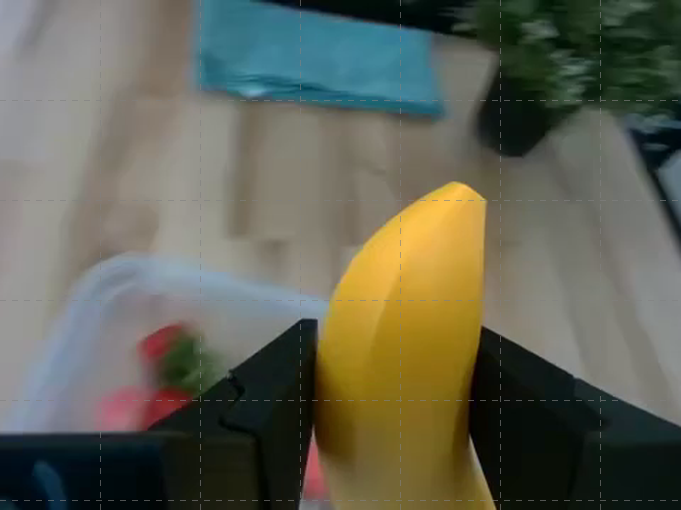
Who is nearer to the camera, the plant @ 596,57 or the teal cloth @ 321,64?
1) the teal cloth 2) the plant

2) the plant

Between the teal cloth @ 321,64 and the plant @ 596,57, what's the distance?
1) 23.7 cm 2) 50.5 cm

1) 23.7 cm

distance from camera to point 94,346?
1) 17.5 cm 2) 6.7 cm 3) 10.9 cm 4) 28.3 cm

4) 28.3 cm

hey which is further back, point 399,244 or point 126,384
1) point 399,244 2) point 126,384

2) point 126,384

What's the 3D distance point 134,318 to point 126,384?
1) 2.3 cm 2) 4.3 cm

2) 4.3 cm

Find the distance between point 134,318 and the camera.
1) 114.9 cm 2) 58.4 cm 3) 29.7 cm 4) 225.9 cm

3) 29.7 cm

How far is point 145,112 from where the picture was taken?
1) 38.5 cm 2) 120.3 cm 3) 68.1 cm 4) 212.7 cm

1) 38.5 cm

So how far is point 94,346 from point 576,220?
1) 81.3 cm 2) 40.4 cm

2) 40.4 cm

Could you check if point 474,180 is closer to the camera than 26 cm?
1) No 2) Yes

1) No

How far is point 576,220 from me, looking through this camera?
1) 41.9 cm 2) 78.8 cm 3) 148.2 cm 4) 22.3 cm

1) 41.9 cm

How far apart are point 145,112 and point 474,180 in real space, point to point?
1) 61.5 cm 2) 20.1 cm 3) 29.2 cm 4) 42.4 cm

3) 29.2 cm

